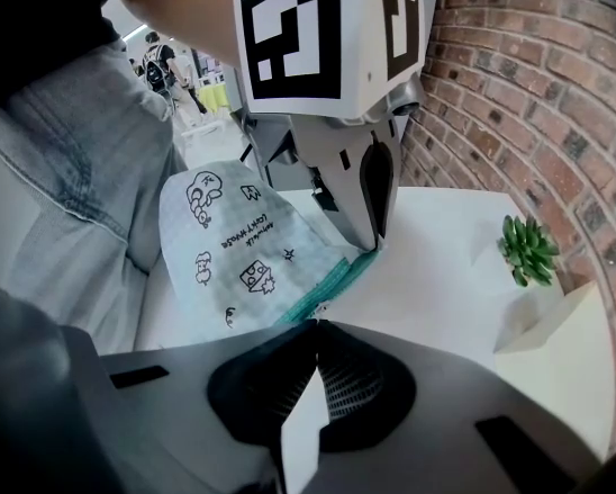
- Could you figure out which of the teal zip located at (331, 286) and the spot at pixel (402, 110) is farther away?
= teal zip located at (331, 286)
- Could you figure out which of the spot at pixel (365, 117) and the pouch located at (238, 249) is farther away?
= pouch located at (238, 249)
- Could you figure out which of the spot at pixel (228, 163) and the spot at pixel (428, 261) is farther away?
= spot at pixel (428, 261)
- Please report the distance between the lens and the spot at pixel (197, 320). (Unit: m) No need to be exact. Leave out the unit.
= 0.12
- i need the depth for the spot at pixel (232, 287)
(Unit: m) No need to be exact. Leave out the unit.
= 0.12
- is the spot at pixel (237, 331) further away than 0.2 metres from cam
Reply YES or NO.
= NO.
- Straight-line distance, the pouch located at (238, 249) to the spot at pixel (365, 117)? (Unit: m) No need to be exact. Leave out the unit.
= 0.12
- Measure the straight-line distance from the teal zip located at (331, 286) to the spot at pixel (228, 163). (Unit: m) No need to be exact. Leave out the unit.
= 0.14
